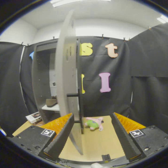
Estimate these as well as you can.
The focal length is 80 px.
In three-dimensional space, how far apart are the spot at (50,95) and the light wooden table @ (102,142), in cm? It's about 76.4 cm.
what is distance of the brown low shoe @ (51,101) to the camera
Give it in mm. Its depth is about 625 mm.
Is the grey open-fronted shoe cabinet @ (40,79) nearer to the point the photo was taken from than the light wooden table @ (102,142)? no
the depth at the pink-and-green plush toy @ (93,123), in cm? Looks like 66.9 cm.
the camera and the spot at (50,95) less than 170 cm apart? yes
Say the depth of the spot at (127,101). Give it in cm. It's roughly 104.1 cm from the lens.
